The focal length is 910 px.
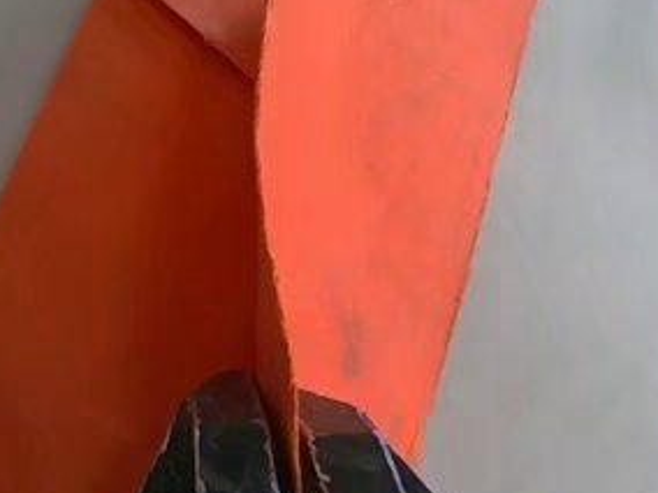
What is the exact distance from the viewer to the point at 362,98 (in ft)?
0.441

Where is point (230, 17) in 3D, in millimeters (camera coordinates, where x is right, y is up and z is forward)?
(-13, 30, 118)

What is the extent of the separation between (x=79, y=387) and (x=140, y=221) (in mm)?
22

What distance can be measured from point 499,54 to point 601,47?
1.51 inches

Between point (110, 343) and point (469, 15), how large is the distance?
9.2 cm

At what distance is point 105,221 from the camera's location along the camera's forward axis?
4.02 inches

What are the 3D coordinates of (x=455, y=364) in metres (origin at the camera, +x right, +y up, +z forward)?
(0.019, -0.019, 0.145)

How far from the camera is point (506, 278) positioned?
0.158 meters

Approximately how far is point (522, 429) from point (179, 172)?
80 millimetres

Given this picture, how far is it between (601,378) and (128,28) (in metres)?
0.113

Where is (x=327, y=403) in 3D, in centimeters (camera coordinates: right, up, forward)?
(0.0, -1.6, 9.3)

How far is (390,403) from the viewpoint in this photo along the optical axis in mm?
131

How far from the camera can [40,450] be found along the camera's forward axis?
0.090 metres

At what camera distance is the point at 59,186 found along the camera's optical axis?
0.328ft

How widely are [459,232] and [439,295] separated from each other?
12mm

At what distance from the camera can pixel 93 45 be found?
0.346 feet

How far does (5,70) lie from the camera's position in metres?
0.098

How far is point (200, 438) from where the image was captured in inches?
3.32
